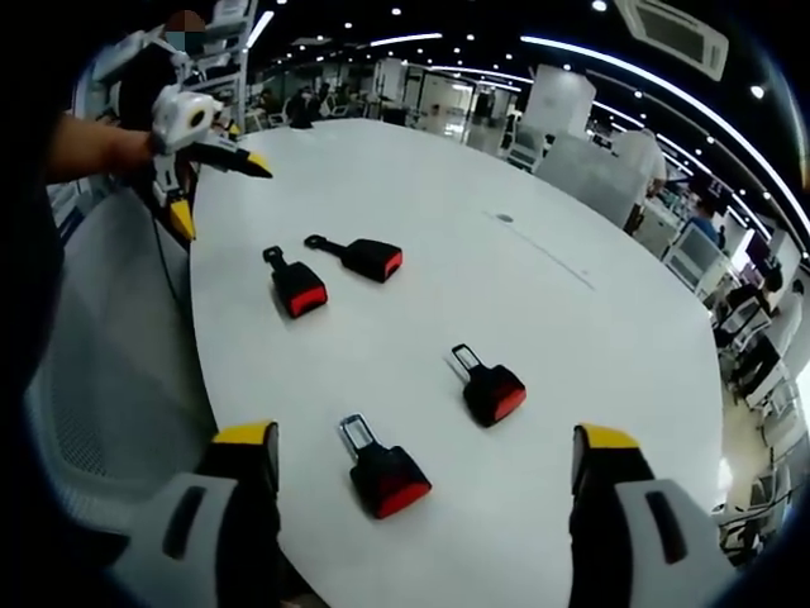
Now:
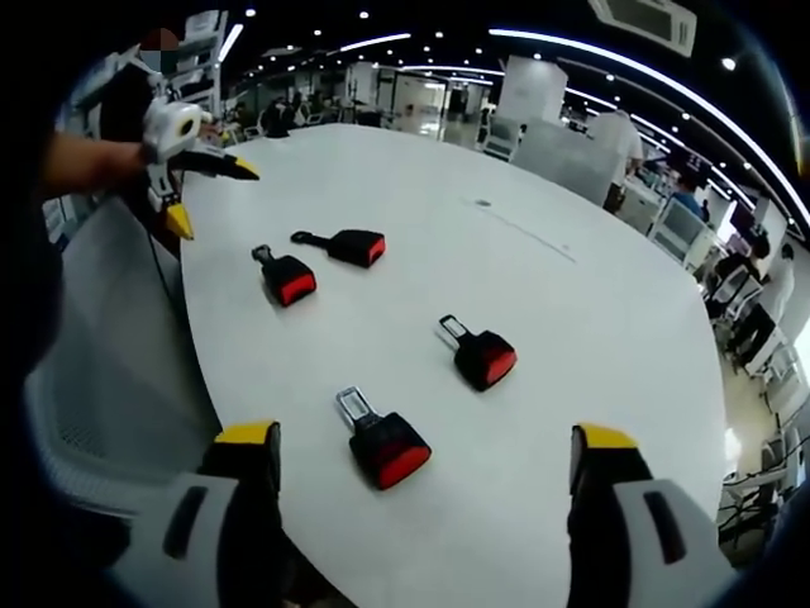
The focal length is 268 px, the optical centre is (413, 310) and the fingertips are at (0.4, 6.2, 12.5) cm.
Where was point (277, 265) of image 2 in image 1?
[288, 272]
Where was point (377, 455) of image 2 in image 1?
[377, 488]
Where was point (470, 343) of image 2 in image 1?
[481, 377]
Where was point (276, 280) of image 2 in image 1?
[286, 290]
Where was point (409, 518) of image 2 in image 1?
[406, 546]
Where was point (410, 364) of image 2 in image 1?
[419, 393]
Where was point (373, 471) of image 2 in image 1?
[373, 502]
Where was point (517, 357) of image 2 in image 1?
[526, 395]
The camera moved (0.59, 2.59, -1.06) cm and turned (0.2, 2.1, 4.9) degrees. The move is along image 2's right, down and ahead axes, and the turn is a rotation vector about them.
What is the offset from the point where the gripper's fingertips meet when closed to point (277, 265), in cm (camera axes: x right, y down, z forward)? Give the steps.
In image 1: (288, 272)
Lens distortion: too large to triangulate
Depth by eye ~ 29.5 cm
Right of the camera ~ -16.6 cm
Down from the camera ~ -5.6 cm
From the fingertips = (right, down, depth) - fingertips = (-16.6, -5.6, 29.5) - (0.4, 6.2, 12.5) = (-17.0, -11.8, 17.0) cm
Is that point where the fingertips would close? no
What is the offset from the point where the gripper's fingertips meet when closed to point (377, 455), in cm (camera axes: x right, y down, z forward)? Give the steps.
In image 1: (377, 488)
Lens distortion: too large to triangulate
Depth by eye ~ 16.9 cm
Right of the camera ~ -2.6 cm
Down from the camera ~ 10.3 cm
From the fingertips = (right, down, depth) - fingertips = (-2.6, 10.3, 16.9) - (0.4, 6.2, 12.5) = (-3.0, 4.1, 4.4) cm
Is that point where the fingertips would close? no
